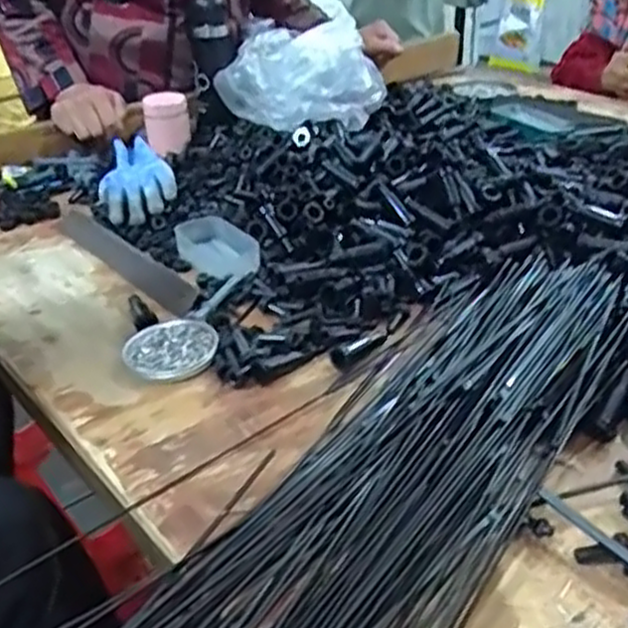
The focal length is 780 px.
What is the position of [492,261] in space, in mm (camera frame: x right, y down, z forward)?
(192, -56, 833)

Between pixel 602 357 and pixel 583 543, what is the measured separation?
0.169 m

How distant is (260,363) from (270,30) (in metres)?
0.641

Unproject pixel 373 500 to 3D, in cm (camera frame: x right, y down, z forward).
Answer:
(4.1, 13.0, 54.4)

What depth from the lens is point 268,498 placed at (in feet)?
1.902

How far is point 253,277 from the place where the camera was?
0.838 m

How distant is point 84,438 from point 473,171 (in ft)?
1.758

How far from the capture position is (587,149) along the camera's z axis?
3.388 ft

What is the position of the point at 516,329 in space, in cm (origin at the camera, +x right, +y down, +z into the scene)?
(17.5, 1.3, 67.1)

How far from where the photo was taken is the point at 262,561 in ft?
1.683

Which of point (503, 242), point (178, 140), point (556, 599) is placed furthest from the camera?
point (178, 140)

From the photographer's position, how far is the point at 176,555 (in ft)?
1.772

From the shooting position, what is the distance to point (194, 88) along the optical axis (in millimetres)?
1230

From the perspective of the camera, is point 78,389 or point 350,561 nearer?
point 350,561

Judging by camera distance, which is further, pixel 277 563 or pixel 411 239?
pixel 411 239

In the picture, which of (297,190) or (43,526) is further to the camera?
(297,190)

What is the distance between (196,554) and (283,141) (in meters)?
0.649

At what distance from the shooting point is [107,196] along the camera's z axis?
3.276 ft

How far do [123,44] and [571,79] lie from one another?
857 millimetres

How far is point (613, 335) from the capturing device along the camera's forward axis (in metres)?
0.661

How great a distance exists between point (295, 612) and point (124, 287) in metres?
0.491

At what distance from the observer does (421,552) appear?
506mm

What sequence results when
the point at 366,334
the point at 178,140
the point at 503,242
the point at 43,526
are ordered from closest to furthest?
1. the point at 43,526
2. the point at 366,334
3. the point at 503,242
4. the point at 178,140
